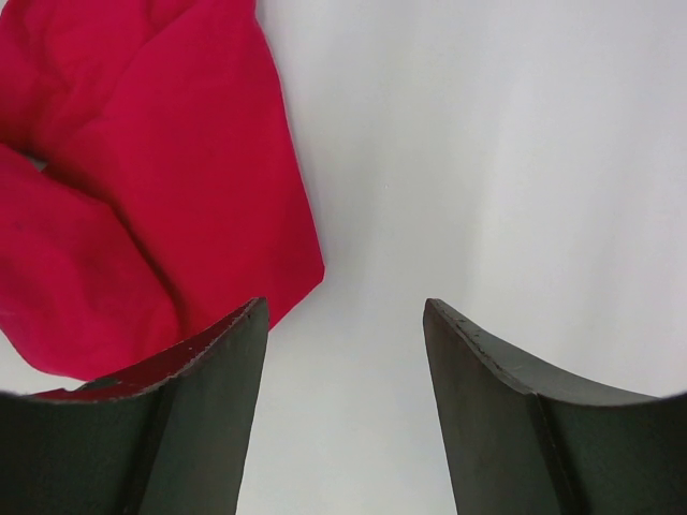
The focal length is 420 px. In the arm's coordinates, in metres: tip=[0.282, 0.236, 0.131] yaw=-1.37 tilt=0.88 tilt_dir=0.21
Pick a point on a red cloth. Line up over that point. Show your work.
Red cloth: at (148, 102)
Spot straight below the gripper: (349, 284)
Gap right in the picture ≈ -0.116 m
Gap up in the picture ≈ 0.109 m
Picture right, in the arm's axes = (cos(yaw), sin(yaw)) = (cos(-1.37), sin(-1.37)) = (0.199, -0.980)
Picture up, in the arm's axes = (-sin(yaw), cos(yaw)) = (0.980, 0.199)
Move = gap right × picture right + gap up × picture up = -0.116 × (0.199, -0.980) + 0.109 × (0.980, 0.199) = (0.084, 0.135) m
Goal = tip + move = (0.282, 0.236) + (0.084, 0.135) = (0.366, 0.371) m
Distance to move = √(0.084² + 0.135²) = 0.159 m
Lined up already (within 0.02 m)? 0.159 ≥ 0.02, so no
